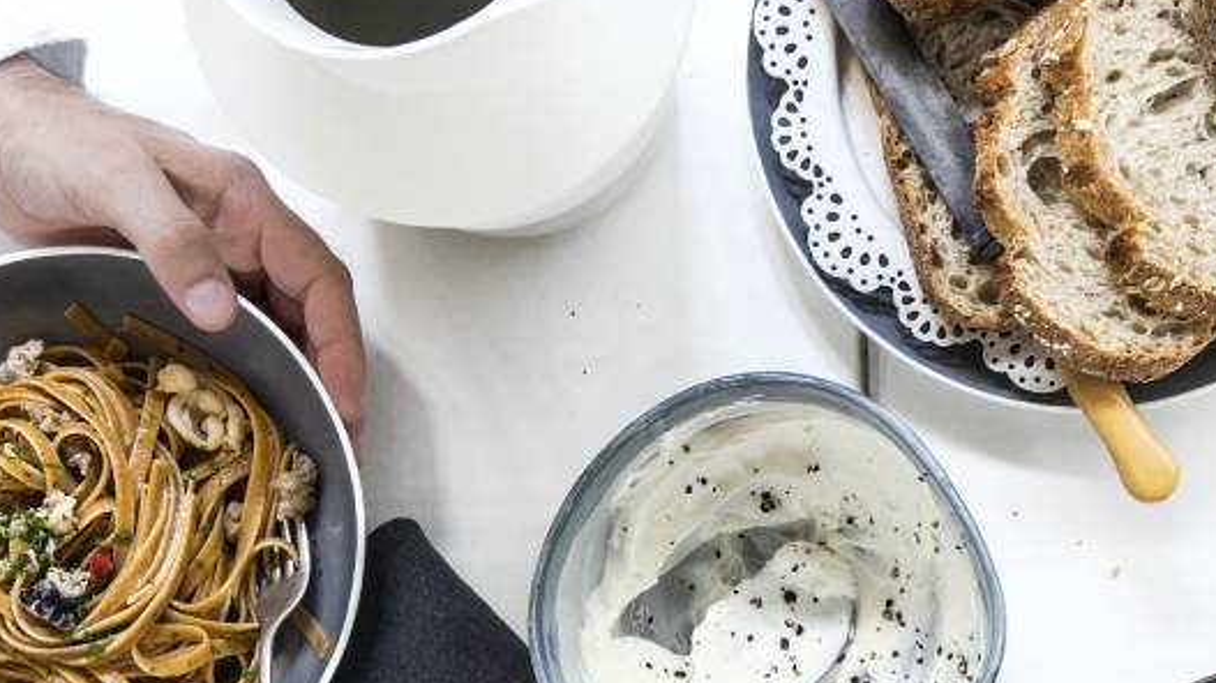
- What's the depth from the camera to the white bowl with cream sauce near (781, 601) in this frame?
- 977 millimetres
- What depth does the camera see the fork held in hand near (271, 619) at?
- 965 millimetres
